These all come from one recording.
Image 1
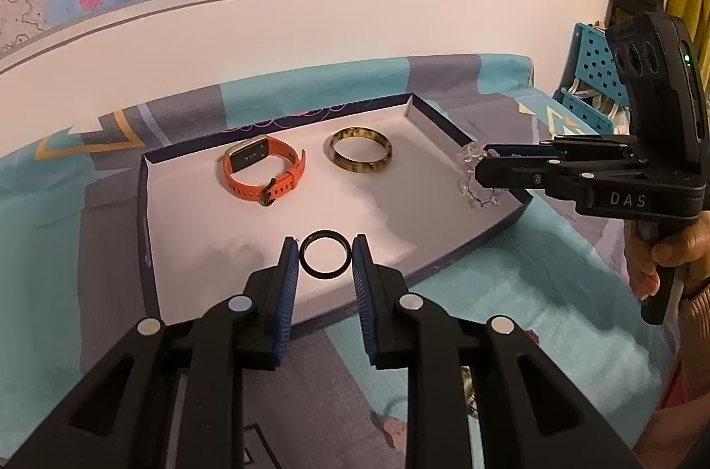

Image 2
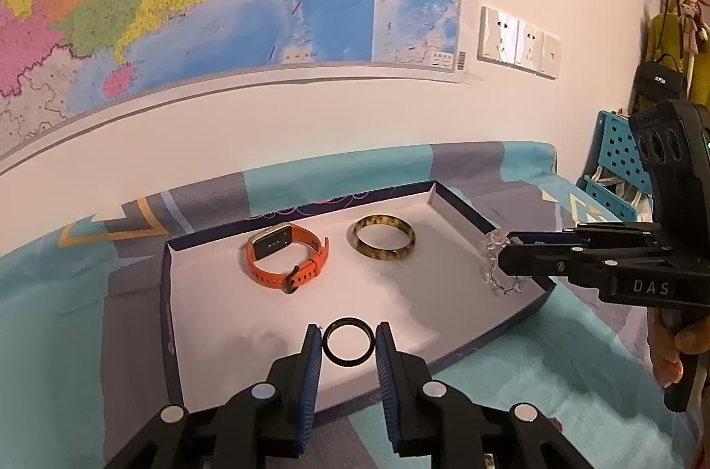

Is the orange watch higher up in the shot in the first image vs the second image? Yes.
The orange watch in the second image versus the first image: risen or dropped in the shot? Dropped.
